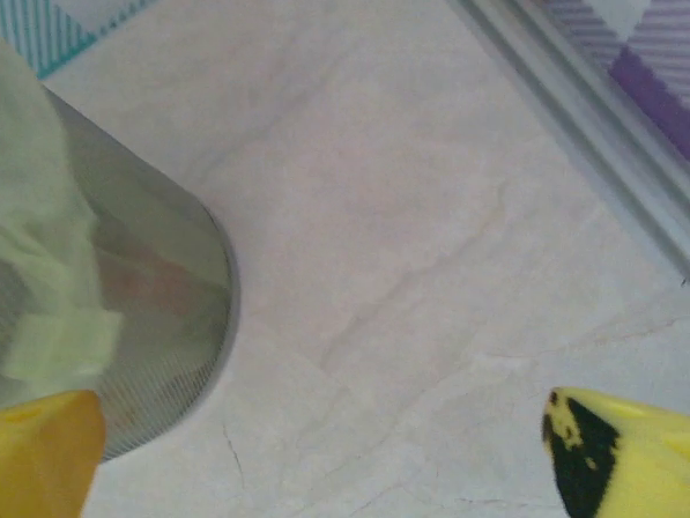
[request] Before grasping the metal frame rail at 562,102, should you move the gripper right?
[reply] Yes.
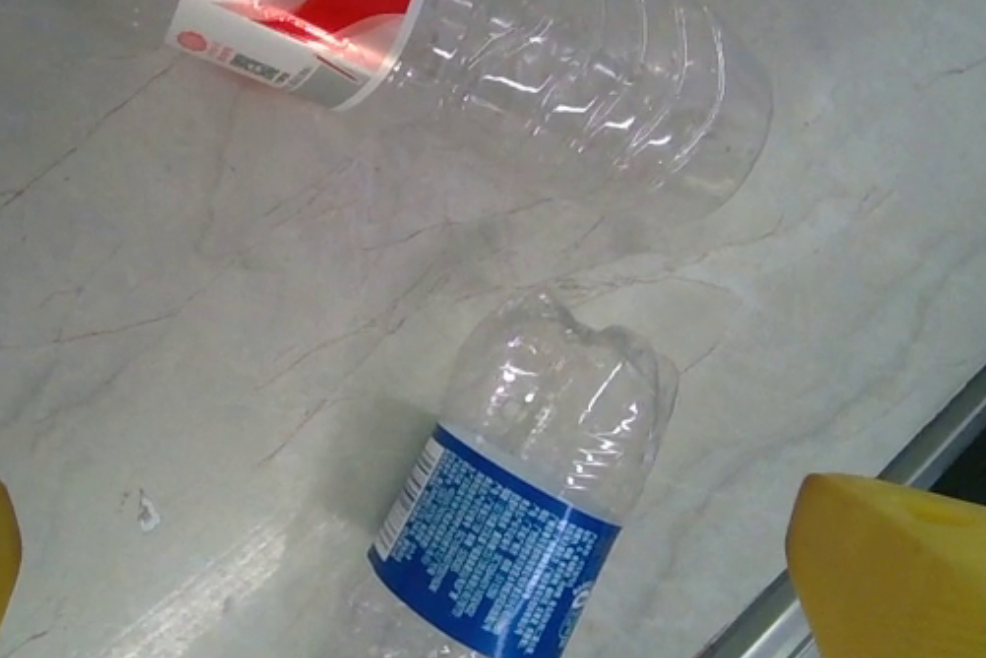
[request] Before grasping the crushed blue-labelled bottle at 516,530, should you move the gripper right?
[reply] Yes.
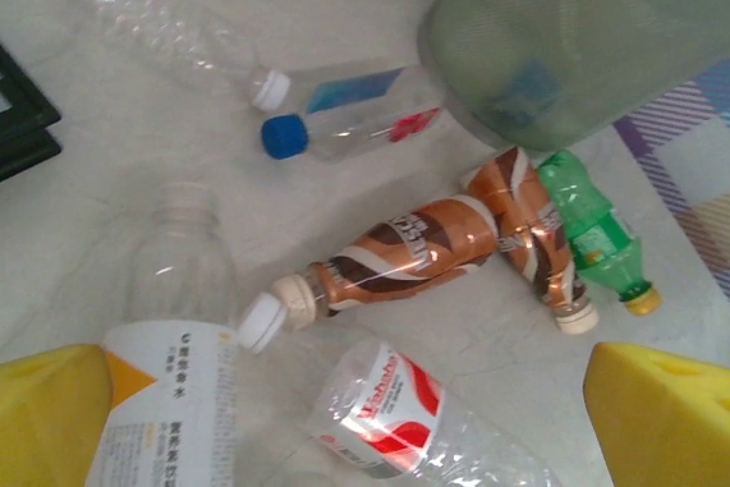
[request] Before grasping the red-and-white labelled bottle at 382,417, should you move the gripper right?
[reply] Yes.
